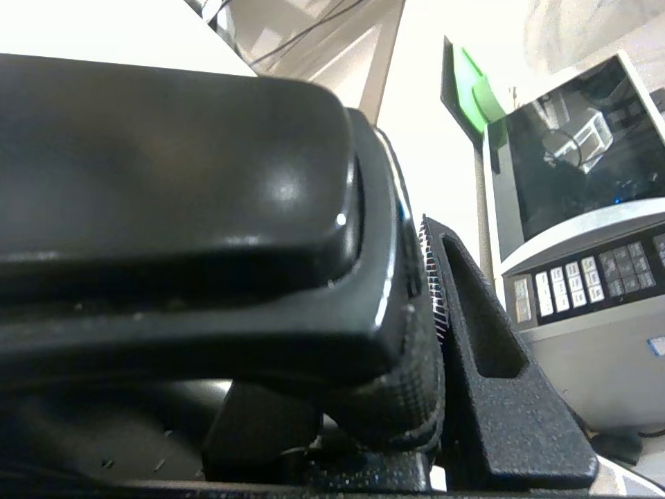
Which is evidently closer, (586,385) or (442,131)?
(586,385)

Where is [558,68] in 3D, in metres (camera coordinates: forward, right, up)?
(1.298, 0.667, 0.532)

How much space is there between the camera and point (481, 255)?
2.287 ft

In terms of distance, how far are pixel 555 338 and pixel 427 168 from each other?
0.299 meters

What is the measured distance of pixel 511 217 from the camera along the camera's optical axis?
677 millimetres

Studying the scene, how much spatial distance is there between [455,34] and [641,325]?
2.499 ft

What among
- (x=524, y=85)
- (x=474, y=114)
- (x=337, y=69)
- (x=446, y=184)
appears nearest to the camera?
(x=446, y=184)

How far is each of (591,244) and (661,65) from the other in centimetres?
82.2

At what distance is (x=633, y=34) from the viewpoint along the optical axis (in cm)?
117.9

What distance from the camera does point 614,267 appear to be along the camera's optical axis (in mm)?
521

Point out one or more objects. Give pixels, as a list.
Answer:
- kettle handle (138, 193)

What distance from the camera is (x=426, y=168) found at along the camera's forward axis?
67.9 cm

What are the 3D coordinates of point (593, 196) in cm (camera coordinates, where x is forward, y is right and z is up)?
(59.0, 35.1, 7.1)

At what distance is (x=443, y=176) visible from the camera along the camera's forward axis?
0.711m

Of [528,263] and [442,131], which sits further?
[442,131]

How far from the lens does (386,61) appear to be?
2.533 ft

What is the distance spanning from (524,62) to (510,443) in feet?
4.830

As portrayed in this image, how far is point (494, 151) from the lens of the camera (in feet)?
2.587
